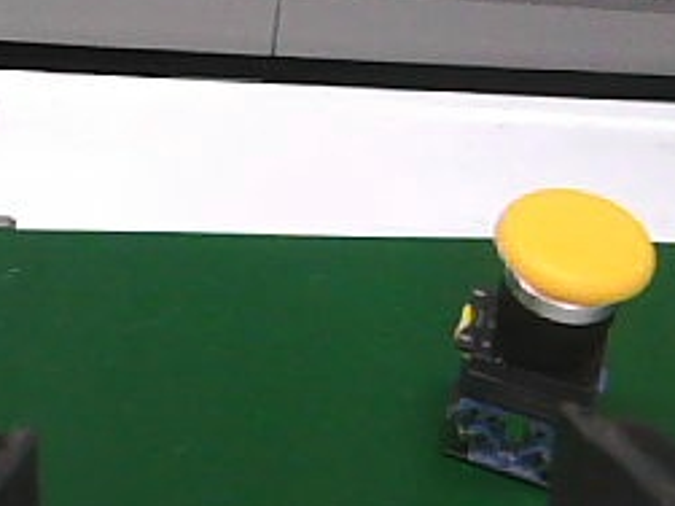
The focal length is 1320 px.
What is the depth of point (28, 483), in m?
0.107
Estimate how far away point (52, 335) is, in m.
0.376
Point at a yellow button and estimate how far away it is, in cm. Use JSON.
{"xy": [571, 243], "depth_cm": 32.4}
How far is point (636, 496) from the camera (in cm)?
10.0
